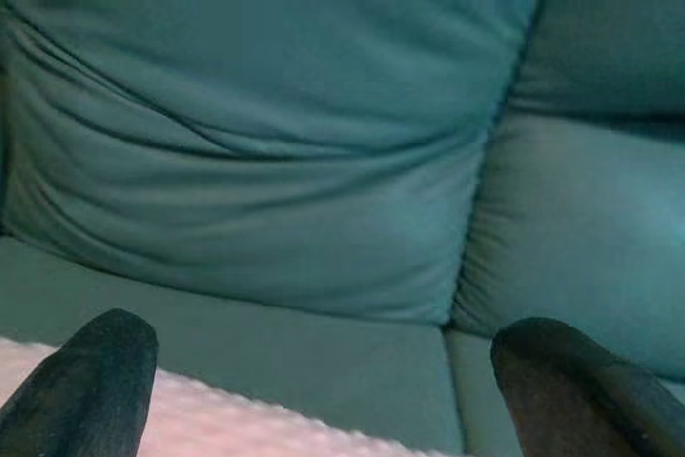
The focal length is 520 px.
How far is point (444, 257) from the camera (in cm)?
55.5
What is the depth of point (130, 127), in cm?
49.3
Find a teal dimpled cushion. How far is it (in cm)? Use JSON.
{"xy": [271, 152], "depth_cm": 49.7}
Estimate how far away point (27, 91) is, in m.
0.515
